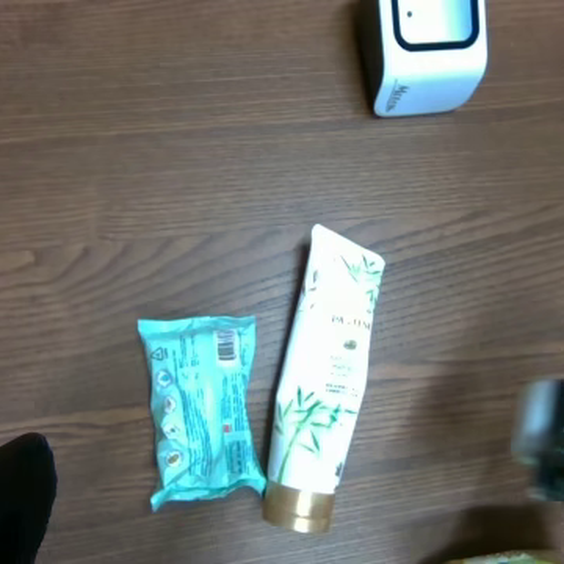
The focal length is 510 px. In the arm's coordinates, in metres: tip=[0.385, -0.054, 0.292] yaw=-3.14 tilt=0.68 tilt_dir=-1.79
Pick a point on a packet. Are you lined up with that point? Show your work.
Packet: at (201, 347)
Where the gripper would land, going straight down: (240, 409)
Error right in the image ≈ -0.031 m
Error up in the image ≈ 0.043 m
Image right, in the arm's axes = (cos(yaw), sin(yaw)) = (cos(-3.14), sin(-3.14)) = (-1.000, -0.002)
Image up, in the arm's axes = (-sin(yaw), cos(yaw)) = (0.002, -1.000)
Move = error right * image right + error up * image up = -0.031 * (-1.000, -0.002) + 0.043 * (0.002, -1.000) = (0.031, -0.043) m
New position = tip + move = (0.385, -0.054) + (0.031, -0.043) = (0.416, -0.097) m
Distance to move = sqrt(0.031^2 + (-0.043)^2) = 0.053 m
Lined up (within 0.02 m)? 0.053 >= 0.02, so no
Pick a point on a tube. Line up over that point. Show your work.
Tube: at (321, 381)
Where the gripper would land, going straight down: (240, 409)
Error right in the image ≈ 0.055 m
Error up in the image ≈ 0.020 m
Image right, in the arm's axes = (cos(yaw), sin(yaw)) = (cos(-3.14), sin(-3.14)) = (-1.000, -0.002)
Image up, in the arm's axes = (-sin(yaw), cos(yaw)) = (0.002, -1.000)
Move = error right * image right + error up * image up = 0.055 * (-1.000, -0.002) + 0.020 * (0.002, -1.000) = (-0.055, -0.020) m
New position = tip + move = (0.385, -0.054) + (-0.055, -0.020) = (0.330, -0.074) m
Distance to move = sqrt((-0.055)^2 + (-0.020)^2) = 0.059 m
Already lined up (within 0.02 m)? 0.059 >= 0.02, so no
